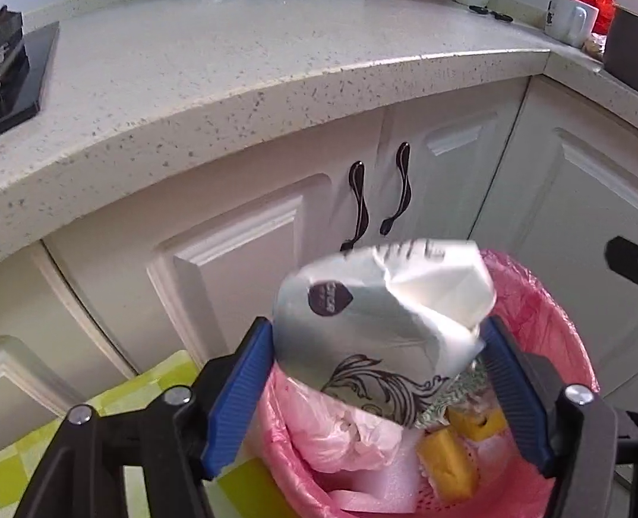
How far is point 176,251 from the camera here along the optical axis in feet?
0.87

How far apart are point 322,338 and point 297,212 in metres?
0.23

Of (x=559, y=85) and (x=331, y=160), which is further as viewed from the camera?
(x=559, y=85)

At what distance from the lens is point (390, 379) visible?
0.10 metres

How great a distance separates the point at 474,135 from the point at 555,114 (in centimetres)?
13.8

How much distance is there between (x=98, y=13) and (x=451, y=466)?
739 millimetres

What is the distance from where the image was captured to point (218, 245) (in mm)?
291

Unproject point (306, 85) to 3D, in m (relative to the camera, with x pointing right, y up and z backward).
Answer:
(-0.010, 0.102, -0.201)

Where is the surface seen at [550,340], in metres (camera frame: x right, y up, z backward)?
(0.183, -0.070, -0.248)

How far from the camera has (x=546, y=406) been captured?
0.07m

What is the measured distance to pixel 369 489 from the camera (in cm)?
25.5

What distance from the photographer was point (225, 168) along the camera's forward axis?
0.24 metres

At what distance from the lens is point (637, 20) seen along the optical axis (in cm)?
25.0

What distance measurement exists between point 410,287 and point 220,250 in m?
0.21

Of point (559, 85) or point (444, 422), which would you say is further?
point (559, 85)

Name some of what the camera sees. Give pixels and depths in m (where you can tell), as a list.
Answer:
- crumpled white paper cup [380,327]: 0.106 m
- pink-lined trash bin [521,505]

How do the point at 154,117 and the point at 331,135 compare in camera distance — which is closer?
the point at 154,117

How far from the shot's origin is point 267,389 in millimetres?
206
